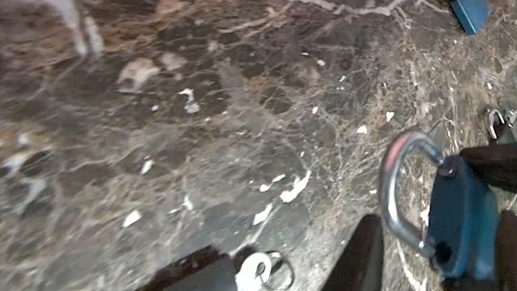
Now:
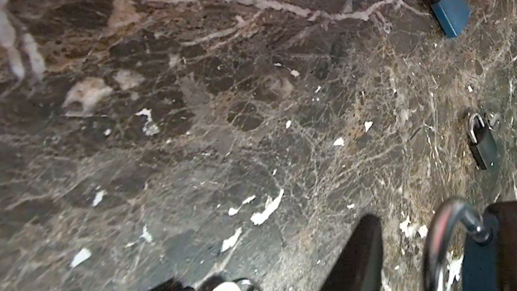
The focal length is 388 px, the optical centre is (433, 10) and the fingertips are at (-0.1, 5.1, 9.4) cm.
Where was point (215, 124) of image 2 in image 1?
[249, 106]
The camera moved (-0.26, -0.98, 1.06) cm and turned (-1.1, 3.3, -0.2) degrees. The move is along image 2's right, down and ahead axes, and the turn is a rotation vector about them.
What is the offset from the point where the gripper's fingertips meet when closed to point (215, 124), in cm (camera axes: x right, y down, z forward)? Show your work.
Same point in image 1: (249, 106)
Lens distortion: small
Corrected for the turn = (249, 106) rotated by (1.1, -3.3, 0.2) degrees = (221, 100)
Shift in y = 100 - 124 = -24 px
Pixels from centre = 100 - 10 = 90 px
Depth = (focal length * move down - pixels from centre * move ahead) / shift = (388 * (-0.98) - 90 * 1.06) / (-24) = (-380.24 - 95.4) / (-24) = -475.64 / (-24) = 19.8 cm
Right of the camera ≈ -11.1 cm
Down from the camera ≈ 5.4 cm
Offset = (right, down, depth) - fingertips = (-11.1, 5.4, 19.8) - (-0.1, 5.1, 9.4) = (-11.0, 0.3, 10.4) cm
Would closing now pinch that exact spot? no
